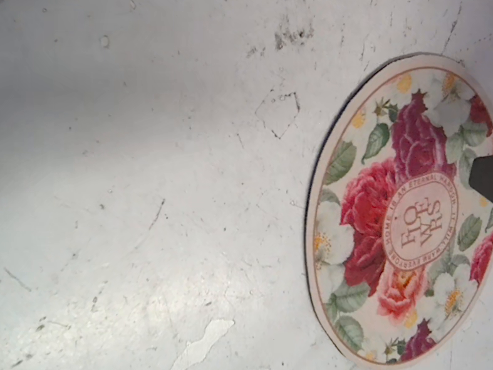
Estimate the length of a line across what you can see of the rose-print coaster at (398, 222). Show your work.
Real size ≈ 17.8 cm
Edges: (402, 58), (402, 365)
Apparent size = 365 − 58 = 307 px
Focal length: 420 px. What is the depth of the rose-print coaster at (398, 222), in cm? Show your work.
Distance = focal length × real size / apparent size = 420 × 17.8 / 307 = 24.4 cm
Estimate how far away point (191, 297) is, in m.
0.19
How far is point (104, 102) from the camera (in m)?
0.16
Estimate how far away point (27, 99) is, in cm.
14.8
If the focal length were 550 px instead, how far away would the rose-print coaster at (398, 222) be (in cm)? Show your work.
Distance = focal length × real size / apparent size = 550 × 17.8 / 307 = 31.9 cm
